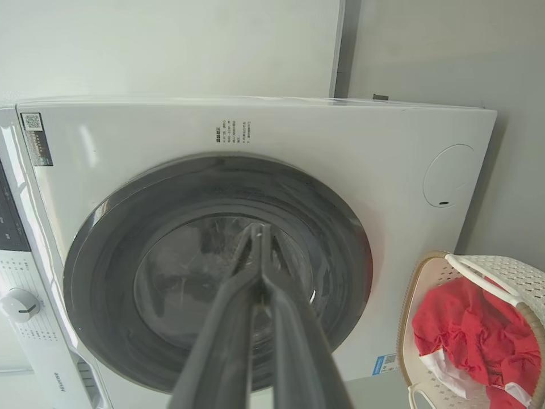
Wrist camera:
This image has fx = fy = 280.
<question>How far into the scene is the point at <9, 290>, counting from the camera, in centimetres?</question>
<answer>About 47 centimetres from the camera.</answer>
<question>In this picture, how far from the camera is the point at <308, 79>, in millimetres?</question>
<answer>1048 millimetres from the camera.</answer>
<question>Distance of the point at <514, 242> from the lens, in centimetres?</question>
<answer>Roughly 46 centimetres from the viewpoint.</answer>
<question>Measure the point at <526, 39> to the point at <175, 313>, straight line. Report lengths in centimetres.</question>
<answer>I'd say 75 centimetres.</answer>
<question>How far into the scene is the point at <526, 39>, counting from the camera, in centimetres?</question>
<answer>Close to 44 centimetres.</answer>
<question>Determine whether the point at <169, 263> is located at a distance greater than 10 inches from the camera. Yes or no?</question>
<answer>Yes</answer>
